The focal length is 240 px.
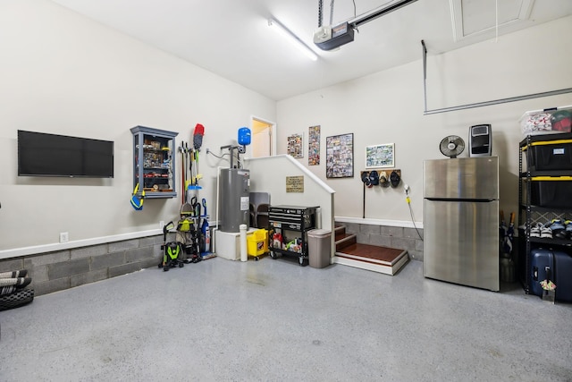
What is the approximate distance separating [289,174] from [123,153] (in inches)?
115

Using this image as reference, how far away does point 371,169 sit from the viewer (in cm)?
512

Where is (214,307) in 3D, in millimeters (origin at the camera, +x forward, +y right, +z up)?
(2727, -812, -1328)

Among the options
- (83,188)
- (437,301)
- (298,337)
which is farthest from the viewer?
(83,188)

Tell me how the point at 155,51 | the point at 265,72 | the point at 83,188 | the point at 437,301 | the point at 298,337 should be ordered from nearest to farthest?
the point at 298,337
the point at 437,301
the point at 83,188
the point at 155,51
the point at 265,72

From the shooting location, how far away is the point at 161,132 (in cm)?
402

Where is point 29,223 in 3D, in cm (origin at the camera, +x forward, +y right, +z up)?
(297, -319, -40)

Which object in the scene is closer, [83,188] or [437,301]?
[437,301]

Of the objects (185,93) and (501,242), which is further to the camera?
(185,93)

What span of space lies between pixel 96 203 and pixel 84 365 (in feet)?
7.85

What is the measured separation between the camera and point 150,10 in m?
3.30

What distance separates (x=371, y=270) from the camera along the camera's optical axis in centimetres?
395

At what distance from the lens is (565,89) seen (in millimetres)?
3289

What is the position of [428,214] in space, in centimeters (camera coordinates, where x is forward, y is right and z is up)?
(360, 215, -35)

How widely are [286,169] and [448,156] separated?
2.85 m

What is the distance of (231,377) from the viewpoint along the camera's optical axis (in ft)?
5.63

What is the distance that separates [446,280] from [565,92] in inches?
123

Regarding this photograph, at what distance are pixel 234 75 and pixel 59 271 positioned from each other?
15.1 feet

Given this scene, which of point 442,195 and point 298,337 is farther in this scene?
point 442,195

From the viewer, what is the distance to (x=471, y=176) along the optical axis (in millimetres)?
3320

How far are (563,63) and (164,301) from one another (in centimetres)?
634

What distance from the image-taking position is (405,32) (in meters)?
3.75

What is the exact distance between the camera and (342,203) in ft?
18.1
